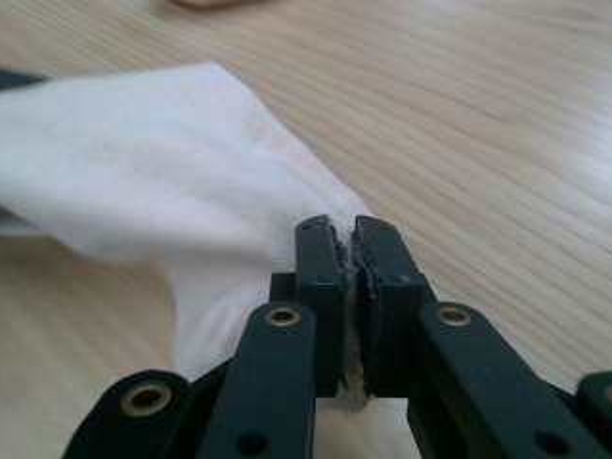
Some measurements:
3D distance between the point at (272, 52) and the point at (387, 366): 6.8 inches.
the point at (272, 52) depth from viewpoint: 8.0 inches.
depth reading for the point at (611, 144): 6.3 inches.
